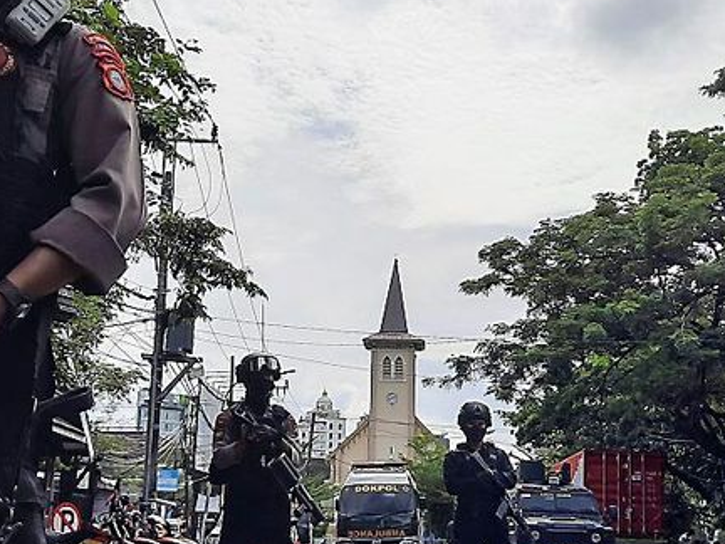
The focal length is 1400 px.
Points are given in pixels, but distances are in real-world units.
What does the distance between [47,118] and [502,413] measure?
41415 mm

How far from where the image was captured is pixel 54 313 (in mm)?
2540

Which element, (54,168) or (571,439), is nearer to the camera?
(54,168)

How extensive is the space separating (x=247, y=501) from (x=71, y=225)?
6273mm

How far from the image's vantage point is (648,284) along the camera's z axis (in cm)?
3597

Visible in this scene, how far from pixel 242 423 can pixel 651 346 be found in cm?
2472

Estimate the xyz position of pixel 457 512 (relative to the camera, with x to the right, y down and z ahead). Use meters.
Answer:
(0.73, 1.85, 10.82)

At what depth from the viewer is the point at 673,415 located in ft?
109

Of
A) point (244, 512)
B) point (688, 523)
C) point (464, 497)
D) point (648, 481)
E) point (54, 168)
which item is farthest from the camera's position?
point (688, 523)

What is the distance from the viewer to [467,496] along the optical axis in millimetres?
10667

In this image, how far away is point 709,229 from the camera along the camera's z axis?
34.2 meters

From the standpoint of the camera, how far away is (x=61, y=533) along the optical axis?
16133mm

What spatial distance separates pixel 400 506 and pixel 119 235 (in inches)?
1132

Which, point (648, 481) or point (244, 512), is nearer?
point (244, 512)

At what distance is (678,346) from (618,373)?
1754 millimetres

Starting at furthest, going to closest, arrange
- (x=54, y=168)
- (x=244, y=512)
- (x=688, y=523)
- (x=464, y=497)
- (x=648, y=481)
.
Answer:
1. (x=688, y=523)
2. (x=648, y=481)
3. (x=464, y=497)
4. (x=244, y=512)
5. (x=54, y=168)

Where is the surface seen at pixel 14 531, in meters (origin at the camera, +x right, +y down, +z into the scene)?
(-0.60, 0.45, 2.46)

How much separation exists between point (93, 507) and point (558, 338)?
18.2 meters

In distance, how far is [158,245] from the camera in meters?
20.5

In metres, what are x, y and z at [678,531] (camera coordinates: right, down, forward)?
(8.24, 6.74, 36.40)

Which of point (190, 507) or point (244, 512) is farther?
point (190, 507)

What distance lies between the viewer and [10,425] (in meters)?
2.47

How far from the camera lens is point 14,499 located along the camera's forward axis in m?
2.47
